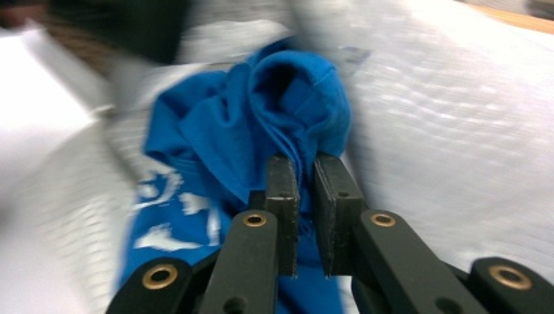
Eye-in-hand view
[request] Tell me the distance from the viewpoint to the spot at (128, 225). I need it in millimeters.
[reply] The z-distance from the camera to the spot at (128, 225) is 168mm.
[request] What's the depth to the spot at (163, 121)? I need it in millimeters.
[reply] The camera is separated from the spot at (163, 121) by 155mm.
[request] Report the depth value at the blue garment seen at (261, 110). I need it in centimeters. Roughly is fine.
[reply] The camera is separated from the blue garment seen at (261, 110) by 10cm.
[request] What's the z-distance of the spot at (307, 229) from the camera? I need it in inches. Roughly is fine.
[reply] The spot at (307, 229) has a depth from the camera of 4in.
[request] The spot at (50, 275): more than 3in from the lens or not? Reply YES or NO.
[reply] YES.
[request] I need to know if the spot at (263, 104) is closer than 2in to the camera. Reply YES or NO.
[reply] NO.
